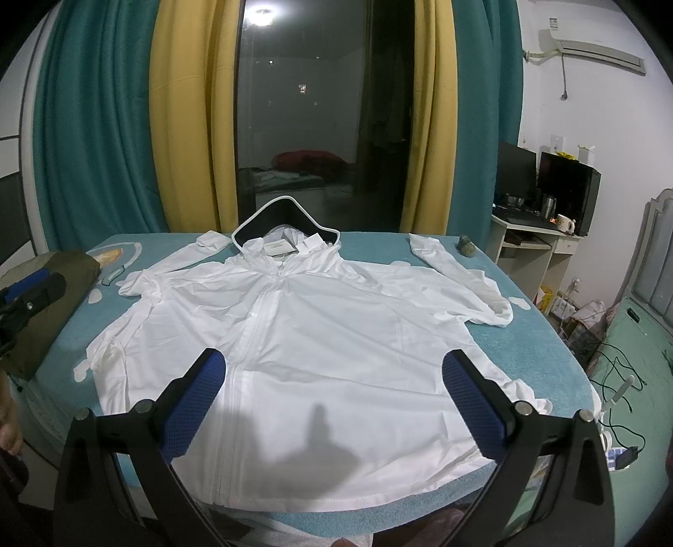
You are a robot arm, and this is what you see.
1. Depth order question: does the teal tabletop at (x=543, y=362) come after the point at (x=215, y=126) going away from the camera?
No
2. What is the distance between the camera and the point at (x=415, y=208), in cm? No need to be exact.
Depth: 94 cm.
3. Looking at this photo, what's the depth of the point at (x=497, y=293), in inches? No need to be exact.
Its depth is about 14 in.
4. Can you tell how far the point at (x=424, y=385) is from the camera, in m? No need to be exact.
It's 0.25 m away.
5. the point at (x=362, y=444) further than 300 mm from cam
No
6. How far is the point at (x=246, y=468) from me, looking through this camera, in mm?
It's 164 mm away.
